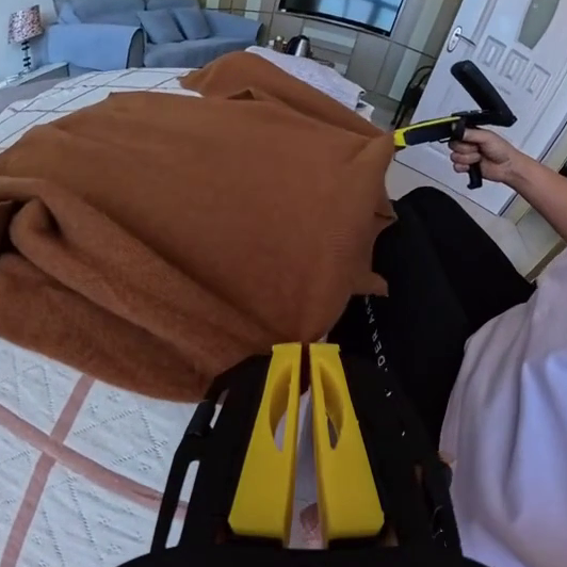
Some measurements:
[request] Please report the distance between the lens and the spot at (416, 278). Tell me briefly.
[reply] About 0.43 meters from the camera.
[request] Does the camera see the spot at (233, 457) from a shorter distance than the spot at (207, 91)?
[reply] yes
[request] What's the z-distance of the spot at (117, 397) from the camera? Tell me briefly.
[reply] Maybe 0.19 meters.
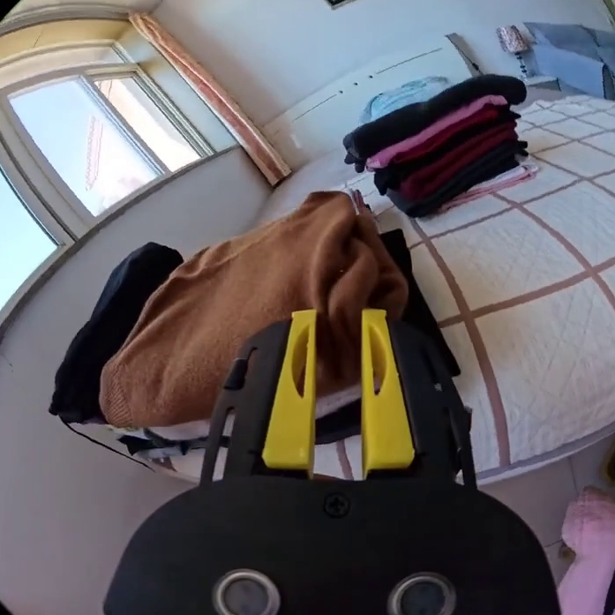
[request] Please report the distance between the lens and the spot at (395, 177). Tell me briefly.
[reply] About 0.48 meters from the camera.
[request] Does the camera see the spot at (404, 161) from a shorter distance than the spot at (317, 124)?
[reply] yes
[request] What's the z-distance of the spot at (471, 229) from the camera? Tell me briefly.
[reply] Maybe 0.40 meters.
